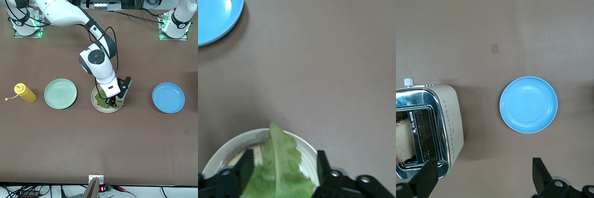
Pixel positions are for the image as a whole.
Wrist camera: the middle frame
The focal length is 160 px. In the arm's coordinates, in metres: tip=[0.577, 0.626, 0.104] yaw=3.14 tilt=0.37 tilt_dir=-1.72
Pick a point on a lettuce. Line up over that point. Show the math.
Lettuce: at (281, 165)
Where the gripper would land: (286, 153)
Gap right in the image ≈ -0.006 m
Gap up in the image ≈ -0.014 m
Image right, in the arm's axes = (cos(yaw), sin(yaw)) = (cos(3.14), sin(3.14)) = (-1.000, 0.002)
Image up, in the arm's axes = (-sin(yaw), cos(yaw)) = (-0.002, -1.000)
Move = gap right × image right + gap up × image up = -0.006 × (-1.000, 0.002) + (-0.014) × (-0.002, -1.000) = (0.006, 0.014) m
Goal = tip + move = (0.577, 0.626) + (0.006, 0.014) = (0.583, 0.640) m
Length of the move = √(0.006² + 0.014²) = 0.015 m
Lined up before moving (within 0.02 m)? 0.015 < 0.02, so yes
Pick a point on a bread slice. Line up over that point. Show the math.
Bread slice: at (257, 155)
Where the gripper would land: (286, 153)
Gap right in the image ≈ -0.044 m
Gap up in the image ≈ -0.004 m
Image right, in the arm's axes = (cos(yaw), sin(yaw)) = (cos(3.14), sin(3.14)) = (-1.000, 0.002)
Image up, in the arm's axes = (-sin(yaw), cos(yaw)) = (-0.002, -1.000)
Move = gap right × image right + gap up × image up = -0.044 × (-1.000, 0.002) + (-0.004) × (-0.002, -1.000) = (0.044, 0.004) m
Goal = tip + move = (0.577, 0.626) + (0.044, 0.004) = (0.621, 0.630) m
Length of the move = √(0.044² + 0.004²) = 0.044 m
Lined up before moving (within 0.02 m)? 0.044 ≥ 0.02, so no
